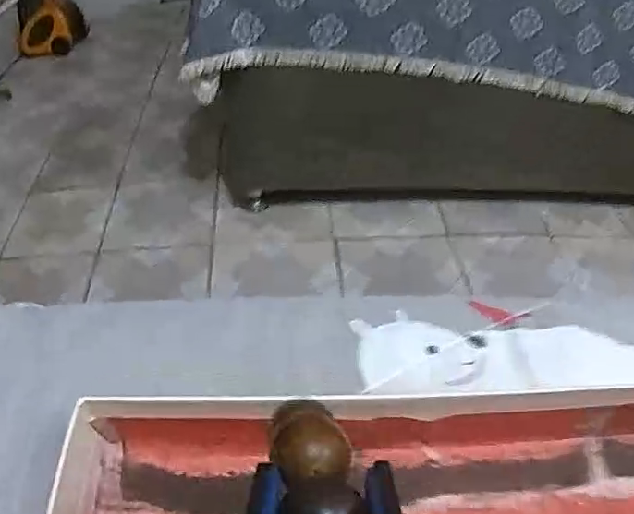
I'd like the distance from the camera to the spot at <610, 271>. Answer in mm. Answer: Roughly 1422 mm from the viewpoint.
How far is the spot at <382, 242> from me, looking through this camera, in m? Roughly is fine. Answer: The depth is 1.47 m.
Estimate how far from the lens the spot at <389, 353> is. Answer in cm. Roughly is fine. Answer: Approximately 25 cm.
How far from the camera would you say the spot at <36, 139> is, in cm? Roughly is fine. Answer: 188 cm from the camera.
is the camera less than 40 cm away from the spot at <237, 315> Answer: yep
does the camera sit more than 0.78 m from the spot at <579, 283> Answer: yep
